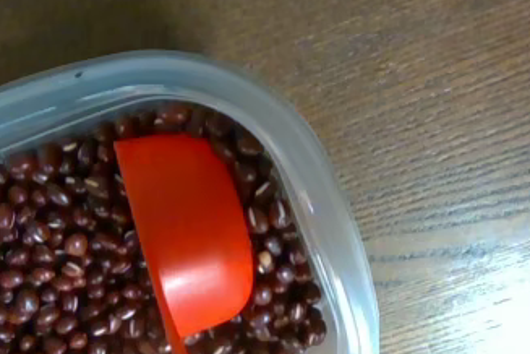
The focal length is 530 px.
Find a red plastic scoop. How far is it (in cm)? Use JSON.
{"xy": [183, 202], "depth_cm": 14.1}
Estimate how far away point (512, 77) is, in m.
0.187
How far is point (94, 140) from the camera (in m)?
0.150
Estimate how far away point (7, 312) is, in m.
0.155
